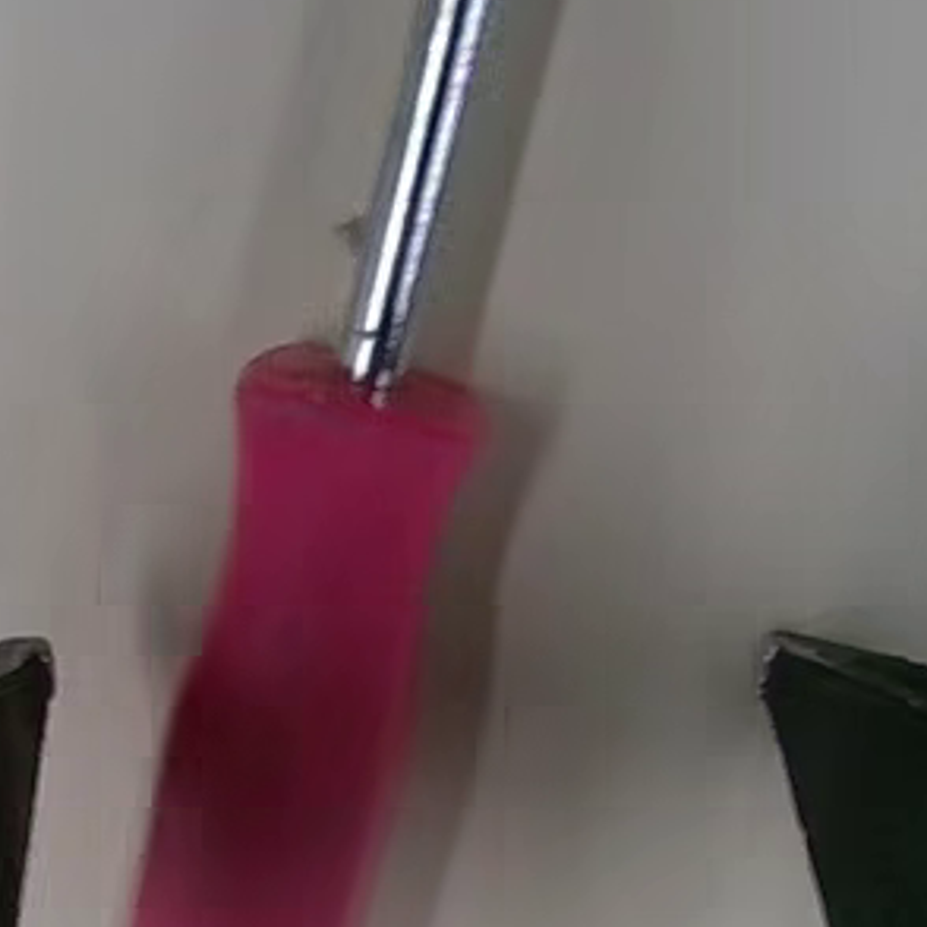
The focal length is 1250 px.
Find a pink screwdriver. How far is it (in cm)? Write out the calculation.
Position in the image: (285, 752)
Edges: (237, 501), (435, 542)
Span in pixels = sqrt((435 - 237)^2 + (542 - 501)^2) = 202 px
Actual span: about 1.5 cm
Depth = focal length * actual span / span in pixels = 1250 * 1.5 / 202 = 9.3 cm
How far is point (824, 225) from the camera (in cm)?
8.7
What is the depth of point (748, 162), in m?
0.086
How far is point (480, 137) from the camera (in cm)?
8.9
